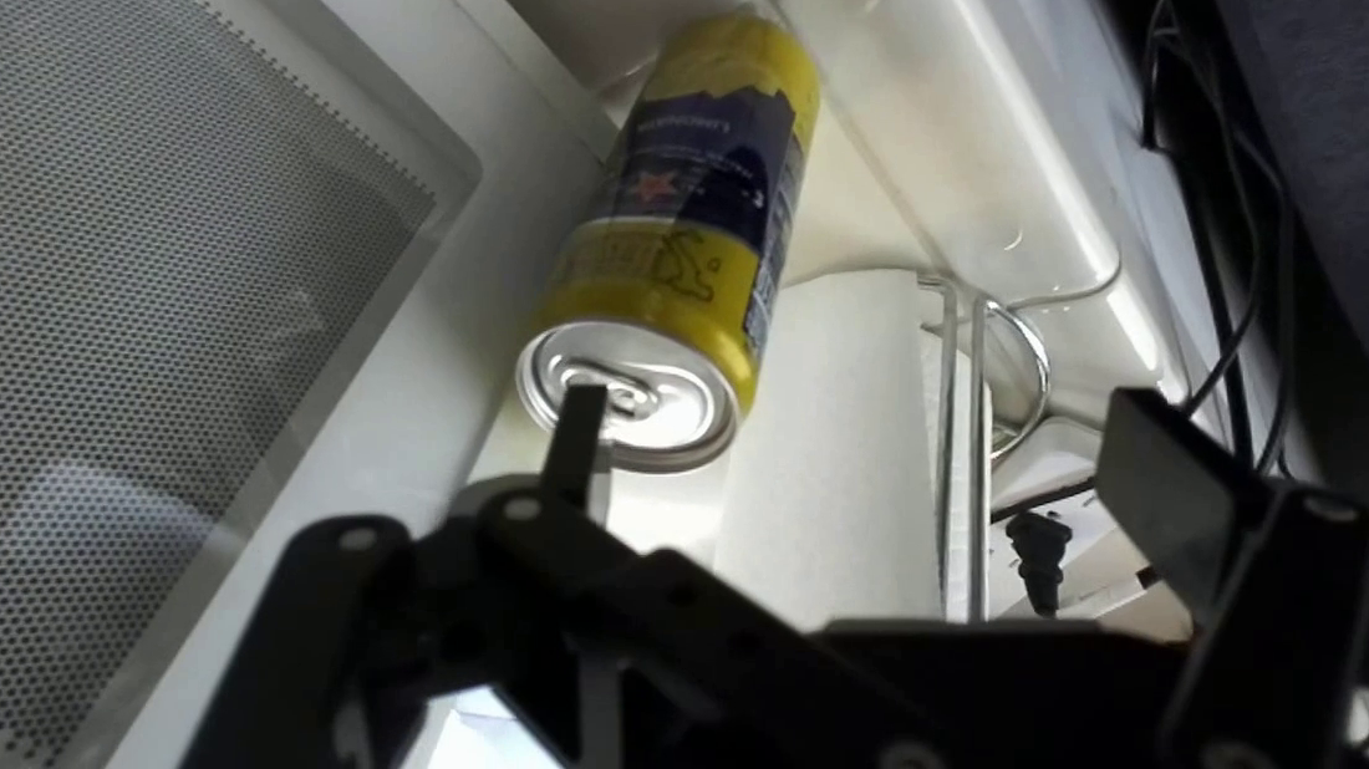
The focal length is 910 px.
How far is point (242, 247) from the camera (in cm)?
20.9
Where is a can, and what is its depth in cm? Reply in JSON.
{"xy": [696, 167], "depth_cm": 22.6}
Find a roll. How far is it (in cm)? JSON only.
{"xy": [836, 459], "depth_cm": 29.4}
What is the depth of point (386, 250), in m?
0.24
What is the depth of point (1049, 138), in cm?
30.1
